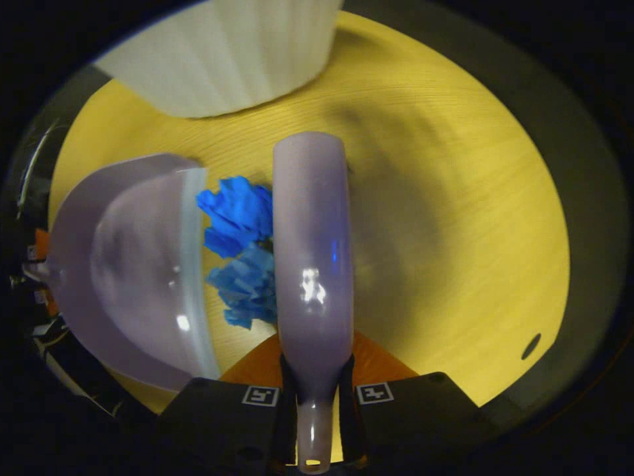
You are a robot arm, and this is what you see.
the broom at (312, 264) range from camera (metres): 0.090
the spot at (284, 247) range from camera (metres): 0.094
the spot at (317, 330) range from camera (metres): 0.087
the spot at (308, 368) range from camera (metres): 0.086
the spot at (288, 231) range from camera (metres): 0.093
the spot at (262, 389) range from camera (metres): 0.061
